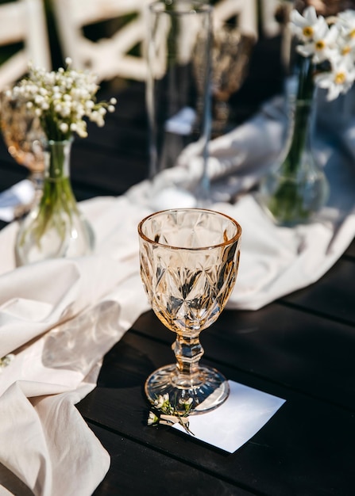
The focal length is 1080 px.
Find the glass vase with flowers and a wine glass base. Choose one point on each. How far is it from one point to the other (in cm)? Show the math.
Glass vase with flowers: at (59, 131), depth: about 98.0 cm
Wine glass base: at (188, 387), depth: about 88.1 cm
Gap across the image: about 24.9 cm
Depth gap = 98.0 - 88.1 = 9.9 cm
Distance = sqrt(gap across the image^2 + depth gap^2) = sqrt(24.9^2 + 9.9^2) = 26.8 cm
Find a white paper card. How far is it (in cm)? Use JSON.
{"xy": [235, 417], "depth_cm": 86.1}
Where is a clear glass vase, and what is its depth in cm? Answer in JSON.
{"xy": [296, 165], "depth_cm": 116.6}
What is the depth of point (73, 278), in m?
0.98
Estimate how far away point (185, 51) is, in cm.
120.9
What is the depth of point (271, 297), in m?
1.02
